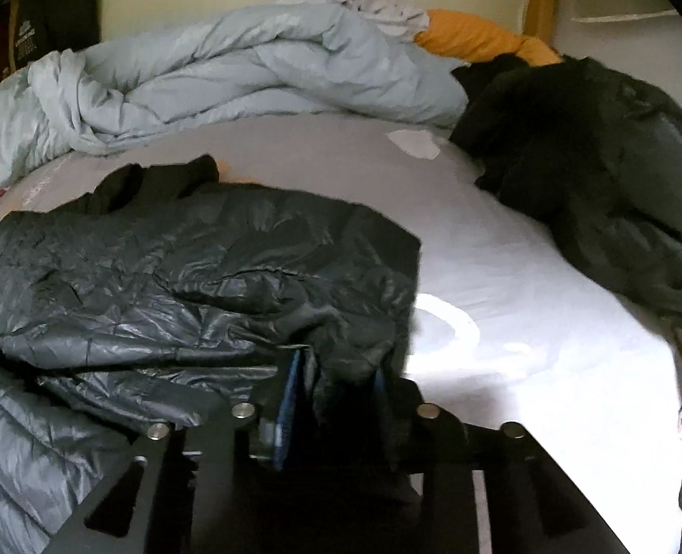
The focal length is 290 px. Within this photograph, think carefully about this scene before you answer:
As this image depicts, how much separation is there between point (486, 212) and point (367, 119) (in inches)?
12.77

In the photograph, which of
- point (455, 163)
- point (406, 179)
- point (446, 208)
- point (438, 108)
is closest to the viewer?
point (446, 208)

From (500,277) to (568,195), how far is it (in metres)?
0.12

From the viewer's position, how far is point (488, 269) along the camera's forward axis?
0.23m

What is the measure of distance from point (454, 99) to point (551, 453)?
59.9cm

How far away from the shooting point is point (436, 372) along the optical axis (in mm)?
162

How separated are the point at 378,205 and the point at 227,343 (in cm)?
20.7

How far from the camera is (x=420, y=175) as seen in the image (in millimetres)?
344

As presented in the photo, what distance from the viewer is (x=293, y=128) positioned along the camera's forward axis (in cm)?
43.9

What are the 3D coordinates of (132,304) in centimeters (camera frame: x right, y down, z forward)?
(-12.8, 1.7, 14.5)

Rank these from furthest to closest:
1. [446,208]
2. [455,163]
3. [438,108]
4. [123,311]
1. [438,108]
2. [455,163]
3. [446,208]
4. [123,311]

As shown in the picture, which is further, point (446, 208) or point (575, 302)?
point (446, 208)

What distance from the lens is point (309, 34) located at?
0.38 metres

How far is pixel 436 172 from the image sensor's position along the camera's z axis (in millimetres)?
354

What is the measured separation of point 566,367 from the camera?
0.516 ft

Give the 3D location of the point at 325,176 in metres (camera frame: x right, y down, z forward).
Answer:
(-0.018, -0.118, 0.327)

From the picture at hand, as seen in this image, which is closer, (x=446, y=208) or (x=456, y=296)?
(x=456, y=296)

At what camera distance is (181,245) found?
16.7 centimetres

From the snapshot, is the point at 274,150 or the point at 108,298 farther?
the point at 274,150

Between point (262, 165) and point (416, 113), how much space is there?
1.062 feet

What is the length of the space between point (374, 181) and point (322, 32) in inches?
13.13

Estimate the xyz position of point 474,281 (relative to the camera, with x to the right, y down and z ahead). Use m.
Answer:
(0.107, 0.003, 0.216)

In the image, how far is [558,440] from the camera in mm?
121
